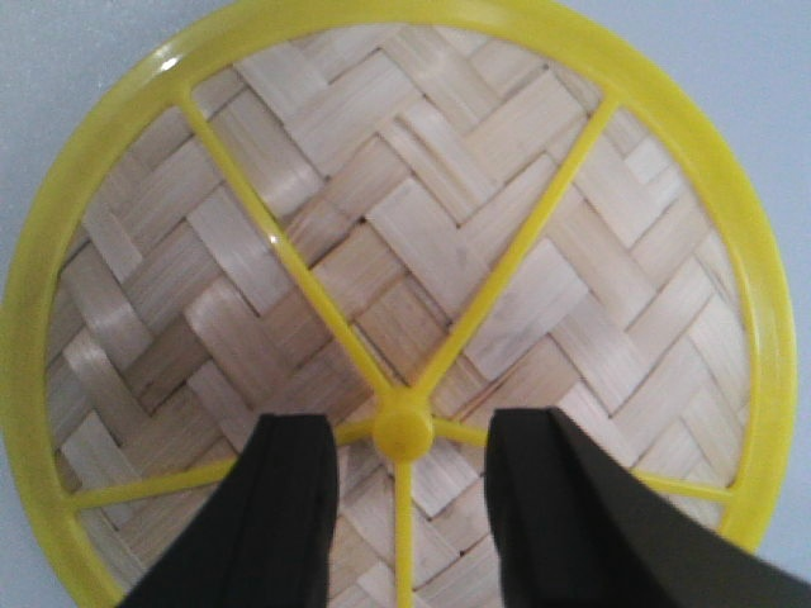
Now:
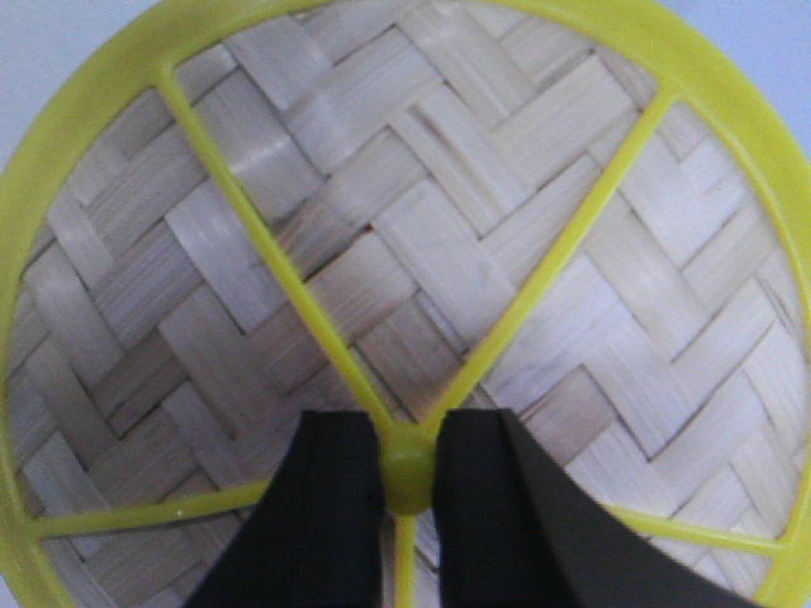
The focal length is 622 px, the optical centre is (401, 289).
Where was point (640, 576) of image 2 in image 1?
on the gripper
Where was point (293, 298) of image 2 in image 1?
moved
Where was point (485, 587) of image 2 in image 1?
on the gripper
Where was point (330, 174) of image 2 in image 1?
moved
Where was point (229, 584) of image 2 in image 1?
on the gripper
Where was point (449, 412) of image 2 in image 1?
moved
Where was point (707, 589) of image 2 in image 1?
on the gripper
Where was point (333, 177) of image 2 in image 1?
moved
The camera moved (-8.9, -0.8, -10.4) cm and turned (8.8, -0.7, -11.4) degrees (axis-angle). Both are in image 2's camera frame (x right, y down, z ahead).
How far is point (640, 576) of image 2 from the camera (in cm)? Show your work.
In image 1: it moves with the camera, so can't triangulate
Depth by eye ≈ 6.9 cm
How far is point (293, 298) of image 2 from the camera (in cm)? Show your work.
In image 1: it moved, so can't triangulate
Depth by eye ≈ 13.1 cm
